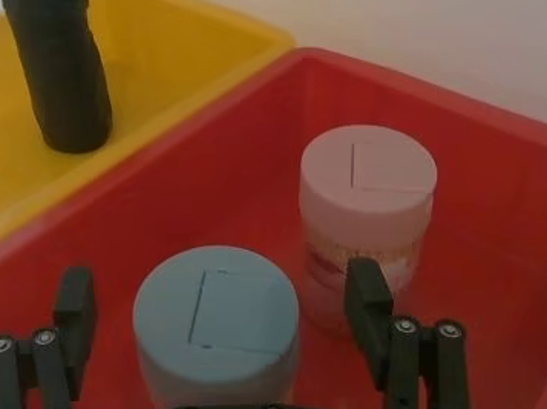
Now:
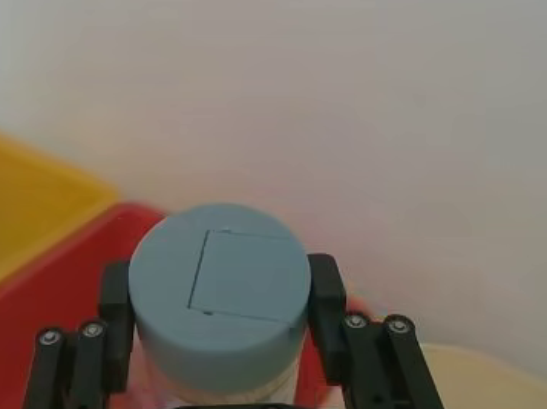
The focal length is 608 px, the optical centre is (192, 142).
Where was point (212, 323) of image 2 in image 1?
moved
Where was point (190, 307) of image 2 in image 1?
moved
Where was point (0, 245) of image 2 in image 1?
[147, 109]
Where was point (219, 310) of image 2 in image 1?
moved
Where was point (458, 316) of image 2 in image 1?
out of view
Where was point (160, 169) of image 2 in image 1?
[333, 18]
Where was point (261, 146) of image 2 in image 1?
out of view
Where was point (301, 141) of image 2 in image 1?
out of view
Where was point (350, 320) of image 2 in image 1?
on the gripper
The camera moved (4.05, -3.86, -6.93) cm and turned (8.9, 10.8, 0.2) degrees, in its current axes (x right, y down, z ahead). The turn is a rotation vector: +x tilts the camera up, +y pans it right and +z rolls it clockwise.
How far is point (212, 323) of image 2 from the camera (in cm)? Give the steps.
Match in image 1: it moved, so can't triangulate
Depth ≈ 14.6 cm
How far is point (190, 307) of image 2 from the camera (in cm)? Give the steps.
Match in image 1: it moved, so can't triangulate
Depth ≈ 14.9 cm
